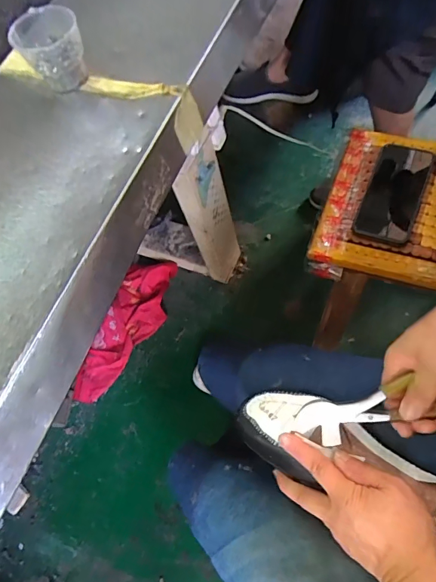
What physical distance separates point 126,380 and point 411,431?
0.814m

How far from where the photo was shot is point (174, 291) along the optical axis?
1125mm

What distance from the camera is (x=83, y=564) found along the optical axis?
88.2cm

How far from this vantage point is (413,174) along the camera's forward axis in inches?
53.55

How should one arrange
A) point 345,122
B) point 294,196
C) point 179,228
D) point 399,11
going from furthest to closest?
point 345,122, point 294,196, point 179,228, point 399,11

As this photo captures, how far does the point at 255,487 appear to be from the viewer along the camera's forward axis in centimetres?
43.2

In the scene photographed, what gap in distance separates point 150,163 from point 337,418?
0.979 feet

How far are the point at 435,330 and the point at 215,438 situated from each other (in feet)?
2.478

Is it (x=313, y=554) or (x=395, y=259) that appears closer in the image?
(x=313, y=554)

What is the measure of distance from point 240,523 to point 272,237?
2.818ft

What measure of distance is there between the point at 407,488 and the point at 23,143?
0.483 meters

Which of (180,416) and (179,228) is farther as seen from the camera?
(179,228)

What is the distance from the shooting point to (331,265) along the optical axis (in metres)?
0.600

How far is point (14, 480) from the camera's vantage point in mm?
324

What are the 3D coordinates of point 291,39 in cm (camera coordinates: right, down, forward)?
(19.0, -62.9, 109.6)

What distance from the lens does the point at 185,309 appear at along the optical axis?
1120mm

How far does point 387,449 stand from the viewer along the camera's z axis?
0.387 metres

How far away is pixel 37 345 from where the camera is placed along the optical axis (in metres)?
0.333

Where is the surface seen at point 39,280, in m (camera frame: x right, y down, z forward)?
(-0.153, -0.007, 0.366)

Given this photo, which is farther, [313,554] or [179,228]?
[179,228]

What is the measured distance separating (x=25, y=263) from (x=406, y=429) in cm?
38.1

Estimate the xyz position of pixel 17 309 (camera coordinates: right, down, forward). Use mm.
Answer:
(-169, 17, 358)

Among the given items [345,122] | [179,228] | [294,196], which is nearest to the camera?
[179,228]
